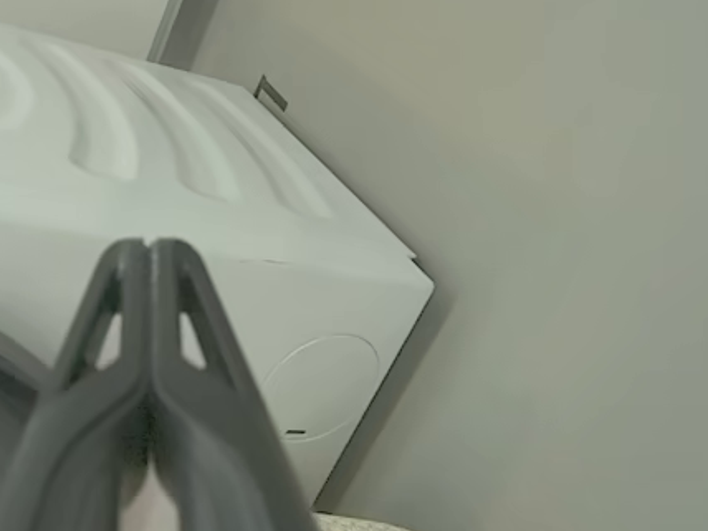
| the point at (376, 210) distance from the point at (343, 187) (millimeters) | 43 |
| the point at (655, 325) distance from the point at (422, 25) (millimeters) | 290 |
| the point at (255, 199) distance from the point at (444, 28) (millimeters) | 224 |
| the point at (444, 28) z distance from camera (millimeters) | 669 |
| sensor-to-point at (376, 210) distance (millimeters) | 699 |
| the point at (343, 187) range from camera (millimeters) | 668 |
